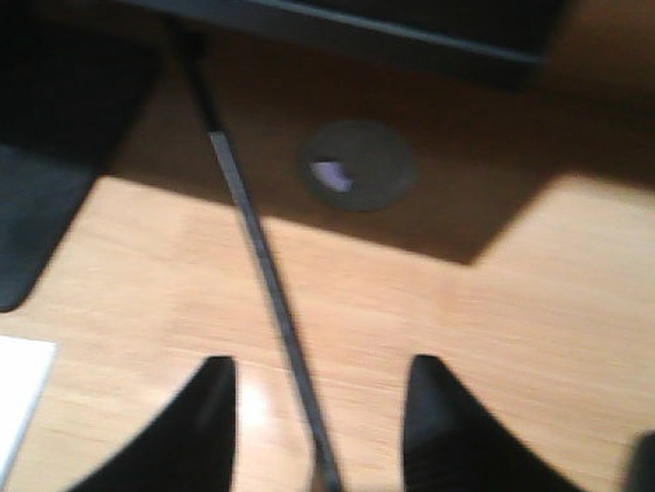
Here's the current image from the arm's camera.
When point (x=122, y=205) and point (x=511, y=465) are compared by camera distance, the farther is point (x=122, y=205).
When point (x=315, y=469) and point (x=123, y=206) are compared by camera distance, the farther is point (x=123, y=206).
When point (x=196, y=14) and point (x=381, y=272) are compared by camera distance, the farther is point (x=381, y=272).
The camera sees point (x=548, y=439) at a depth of 11.9 inches.
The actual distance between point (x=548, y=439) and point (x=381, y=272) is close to 4.4 inches.
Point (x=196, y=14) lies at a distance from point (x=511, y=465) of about 6.7 inches.
